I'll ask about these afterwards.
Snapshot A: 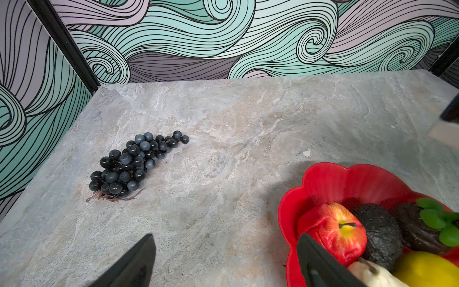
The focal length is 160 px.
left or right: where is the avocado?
right

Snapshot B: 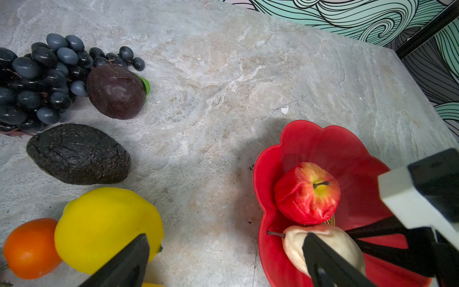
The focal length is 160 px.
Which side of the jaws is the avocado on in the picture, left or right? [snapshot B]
left

